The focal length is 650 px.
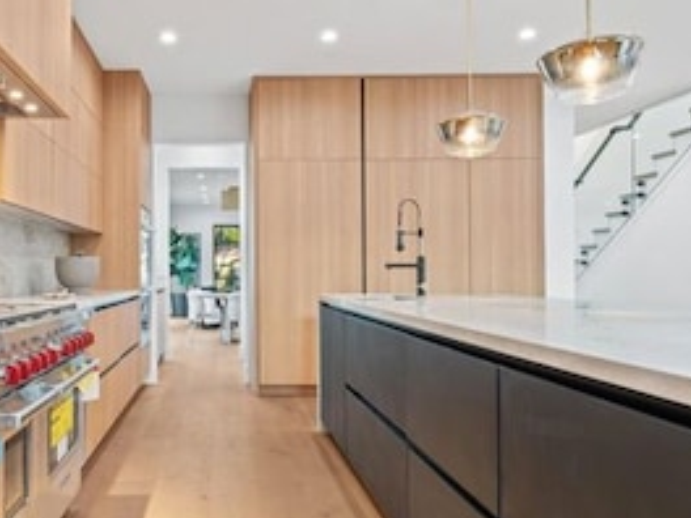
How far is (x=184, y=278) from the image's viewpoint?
15.0 meters

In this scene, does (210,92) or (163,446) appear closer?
(163,446)

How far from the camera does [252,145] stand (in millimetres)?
6287

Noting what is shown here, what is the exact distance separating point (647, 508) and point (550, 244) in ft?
19.1

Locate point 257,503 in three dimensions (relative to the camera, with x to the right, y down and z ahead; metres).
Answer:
(-0.45, 1.15, 3.02)

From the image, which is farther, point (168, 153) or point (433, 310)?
point (168, 153)

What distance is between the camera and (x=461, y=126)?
13.6 ft

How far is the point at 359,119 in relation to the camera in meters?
6.41

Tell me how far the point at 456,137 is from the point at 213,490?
253cm

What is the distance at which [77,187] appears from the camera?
4.56 meters

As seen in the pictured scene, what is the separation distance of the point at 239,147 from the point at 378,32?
6.96ft

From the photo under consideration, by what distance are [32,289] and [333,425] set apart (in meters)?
2.29

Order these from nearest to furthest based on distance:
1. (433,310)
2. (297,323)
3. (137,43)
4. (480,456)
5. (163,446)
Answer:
(480,456) < (433,310) < (163,446) < (137,43) < (297,323)

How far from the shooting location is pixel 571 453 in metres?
1.38

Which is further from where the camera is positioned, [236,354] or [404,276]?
[236,354]

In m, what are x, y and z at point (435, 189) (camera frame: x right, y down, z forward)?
(0.75, -0.66, 6.52)

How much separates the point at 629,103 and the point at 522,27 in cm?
349

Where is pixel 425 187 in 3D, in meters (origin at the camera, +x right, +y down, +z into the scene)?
(0.65, -0.68, 6.49)

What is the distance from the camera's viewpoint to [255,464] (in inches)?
145

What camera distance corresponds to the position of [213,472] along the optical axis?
3.48m

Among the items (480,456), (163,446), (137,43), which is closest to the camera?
(480,456)

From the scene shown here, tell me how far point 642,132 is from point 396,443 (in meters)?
7.84

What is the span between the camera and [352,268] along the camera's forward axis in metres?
6.34
